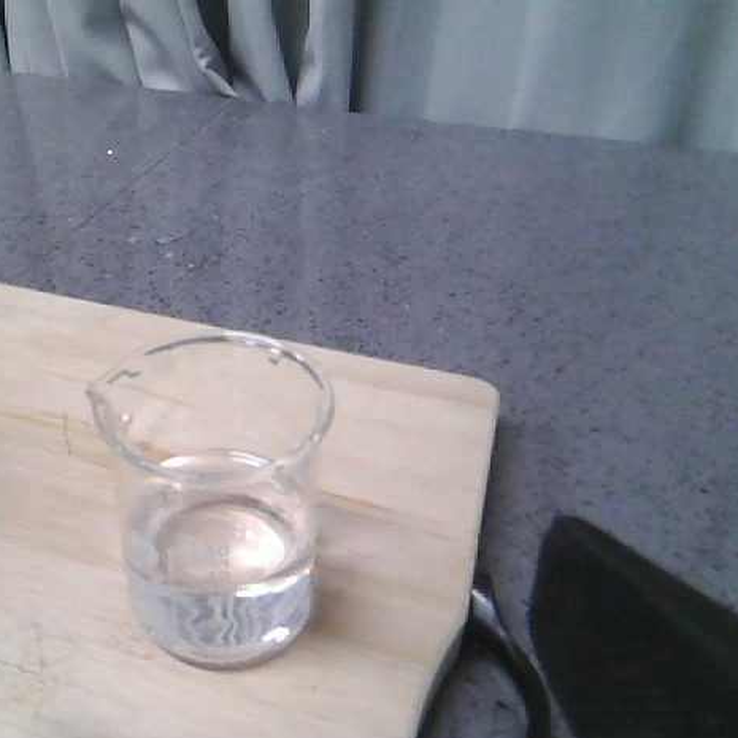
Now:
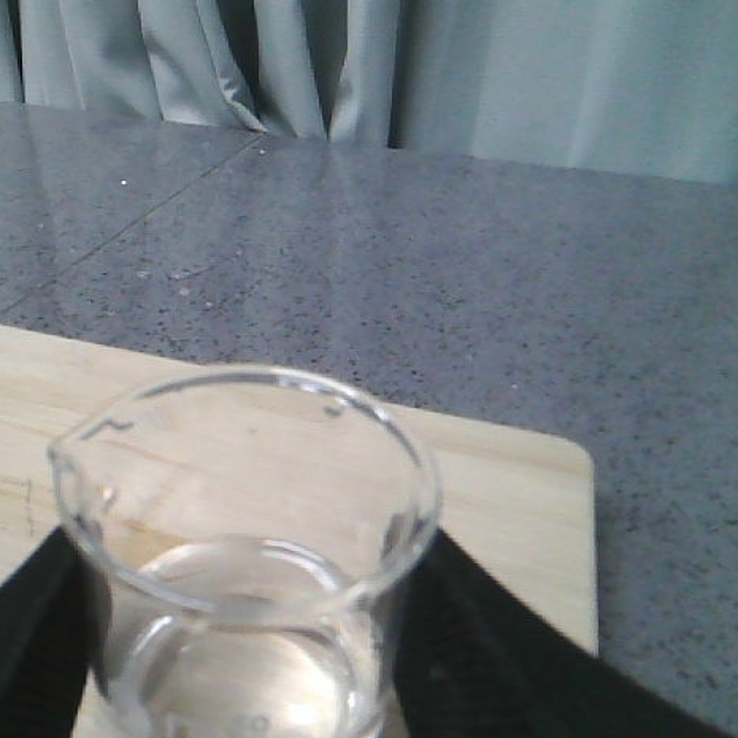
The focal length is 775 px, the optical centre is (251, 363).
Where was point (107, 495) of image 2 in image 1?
[125, 419]
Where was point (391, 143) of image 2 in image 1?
[351, 106]
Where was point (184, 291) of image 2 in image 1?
[170, 254]
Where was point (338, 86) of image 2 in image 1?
[303, 52]
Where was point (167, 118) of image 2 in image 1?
[145, 85]
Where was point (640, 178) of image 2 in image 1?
[571, 137]
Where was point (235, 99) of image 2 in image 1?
[208, 67]
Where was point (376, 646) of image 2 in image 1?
[312, 507]
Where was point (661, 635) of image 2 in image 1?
[527, 509]
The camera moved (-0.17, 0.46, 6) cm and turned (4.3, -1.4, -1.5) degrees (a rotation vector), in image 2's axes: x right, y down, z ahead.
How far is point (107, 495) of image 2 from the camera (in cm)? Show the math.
Match in image 1: (125, 419)
Lens distortion: small
Corrected for the turn = (125, 419) rotated by (-4.3, 1.4, 1.5) degrees = (141, 474)
Disparity in x = 141 - 107 = 34 px
Pixels from centre = 141 - 251 = -110 px
Depth = (focal length · move right - pixels from centre · move ahead) / disparity = (775 · (-0.17) - (-110) · 6) / 34 = (-131.75 - (-660)) / 34 = 528.25 / 34 = 15.5 cm
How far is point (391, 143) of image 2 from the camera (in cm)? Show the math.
Match in image 1: (351, 106)
Lens distortion: small
Corrected for the turn = (351, 106) rotated by (-4.3, 1.4, 1.5) degrees = (374, 171)
Disparity in y = 171 - 143 = 28 px
Pixels from centre = 171 - 363 = -192 px
Depth = (focal length · move down - pixels from centre · move ahead) / disparity = (775 · 0.46 - (-192) · 6) / 28 = (356.5 - (-1152)) / 28 = 1508.5 / 28 = 53.9 cm
